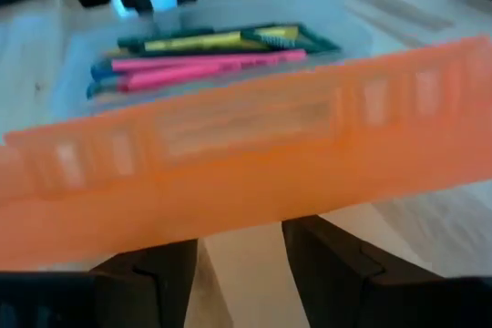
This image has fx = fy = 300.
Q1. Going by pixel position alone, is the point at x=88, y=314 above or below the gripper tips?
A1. Below

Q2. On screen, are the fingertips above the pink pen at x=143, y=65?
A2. No

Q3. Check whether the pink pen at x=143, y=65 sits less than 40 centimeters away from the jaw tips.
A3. Yes

